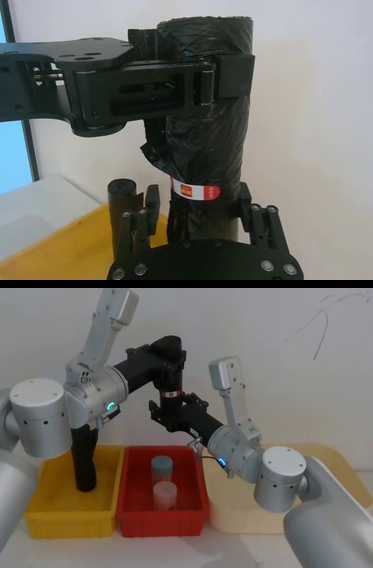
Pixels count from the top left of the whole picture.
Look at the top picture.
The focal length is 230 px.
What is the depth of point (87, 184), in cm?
61.4
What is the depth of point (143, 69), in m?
0.094
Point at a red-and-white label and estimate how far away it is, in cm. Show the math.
Pixel: (196, 191)
Edge pixels: (172, 187), (218, 195)
Apparent span = sqrt((218 - 172)^2 + (195 - 187)^2) = 47 px
Actual span: about 2.9 cm
Depth = focal length * actual span / apparent span = 230 * 2.9 / 47 = 14.2 cm
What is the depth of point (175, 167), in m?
0.137
